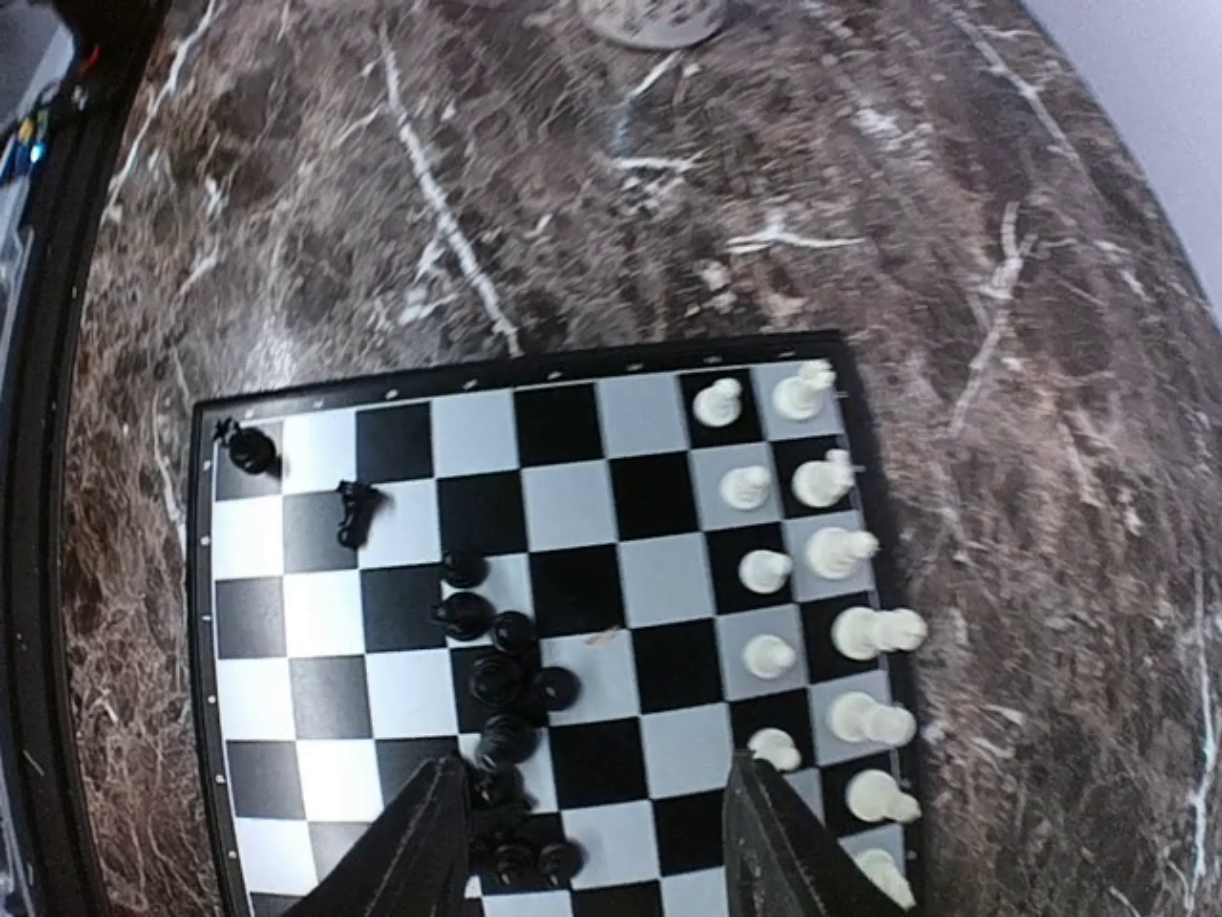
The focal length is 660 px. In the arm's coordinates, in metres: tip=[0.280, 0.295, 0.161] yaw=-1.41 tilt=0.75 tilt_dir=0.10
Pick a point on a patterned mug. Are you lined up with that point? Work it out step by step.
Patterned mug: at (638, 23)
Spot straight below the gripper: (576, 718)
Offset right in the image ≈ 0.031 m
Offset up in the image ≈ 0.345 m
Image right, in the arm's axes = (cos(yaw), sin(yaw)) = (cos(-1.41), sin(-1.41)) = (0.160, -0.987)
Image up, in the arm's axes = (-sin(yaw), cos(yaw)) = (0.987, 0.160)
Move = offset right * image right + offset up * image up = 0.031 * (0.160, -0.987) + 0.345 * (0.987, 0.160) = (0.345, 0.025) m
Target = tip + move = (0.280, 0.295) + (0.345, 0.025) = (0.625, 0.320) m
Length of the move = sqrt(0.345^2 + 0.025^2) = 0.346 m
Lined up (within 0.02 m)? 0.346 >= 0.02, so no
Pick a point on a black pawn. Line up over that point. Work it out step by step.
Black pawn: at (464, 612)
Spot straight below the gripper: (576, 718)
Offset right in the image ≈ -0.040 m
Offset up in the image ≈ 0.037 m
Image right, in the arm's axes = (cos(yaw), sin(yaw)) = (cos(-1.41), sin(-1.41)) = (0.160, -0.987)
Image up, in the arm's axes = (-sin(yaw), cos(yaw)) = (0.987, 0.160)
Move = offset right * image right + offset up * image up = -0.040 * (0.160, -0.987) + 0.037 * (0.987, 0.160) = (0.030, 0.045) m
Target = tip + move = (0.280, 0.295) + (0.030, 0.045) = (0.310, 0.340) m
Length of the move = sqrt(0.030^2 + 0.045^2) = 0.054 m
Lined up already (within 0.02 m)? 0.054 >= 0.02, so no
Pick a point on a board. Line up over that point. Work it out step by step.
Board: at (569, 467)
Spot straight below the gripper: (576, 718)
Offset right in the image ≈ -0.004 m
Offset up in the image ≈ 0.091 m
Image right, in the arm's axes = (cos(yaw), sin(yaw)) = (cos(-1.41), sin(-1.41)) = (0.160, -0.987)
Image up, in the arm's axes = (-sin(yaw), cos(yaw)) = (0.987, 0.160)
Move = offset right * image right + offset up * image up = -0.004 * (0.160, -0.987) + 0.091 * (0.987, 0.160) = (0.089, 0.019) m
Target = tip + move = (0.280, 0.295) + (0.089, 0.019) = (0.369, 0.314) m
Length of the move = sqrt(0.089^2 + 0.019^2) = 0.091 m
Lined up already (within 0.02 m)? 0.091 >= 0.02, so no
